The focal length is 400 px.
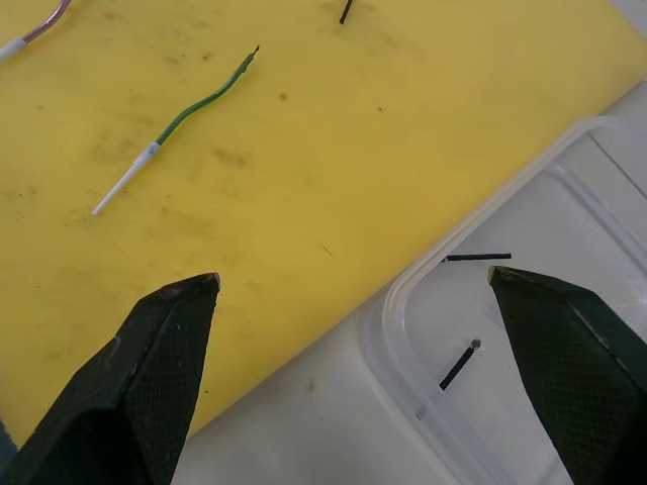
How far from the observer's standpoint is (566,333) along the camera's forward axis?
73mm

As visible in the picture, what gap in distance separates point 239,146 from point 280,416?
0.131m

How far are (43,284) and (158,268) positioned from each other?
0.045 m

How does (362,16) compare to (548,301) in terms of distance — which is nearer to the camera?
(548,301)

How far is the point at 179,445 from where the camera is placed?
0.077m

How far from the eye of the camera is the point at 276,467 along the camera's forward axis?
0.518 feet

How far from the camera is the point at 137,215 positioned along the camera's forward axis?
18.0 cm

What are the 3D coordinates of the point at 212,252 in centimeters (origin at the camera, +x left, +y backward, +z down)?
(5.1, -18.2, 0.5)

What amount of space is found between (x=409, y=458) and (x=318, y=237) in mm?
108

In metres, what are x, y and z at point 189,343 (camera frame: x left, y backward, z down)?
(0.028, -0.082, 0.021)

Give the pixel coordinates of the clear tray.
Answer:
(495,364)

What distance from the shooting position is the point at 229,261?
0.601 feet

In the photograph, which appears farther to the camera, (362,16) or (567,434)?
(362,16)

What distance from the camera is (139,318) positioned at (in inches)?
2.81

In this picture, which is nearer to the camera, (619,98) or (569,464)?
(569,464)

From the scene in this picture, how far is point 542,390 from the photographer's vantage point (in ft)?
0.266

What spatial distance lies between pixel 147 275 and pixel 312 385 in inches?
3.44

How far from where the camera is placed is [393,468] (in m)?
0.170
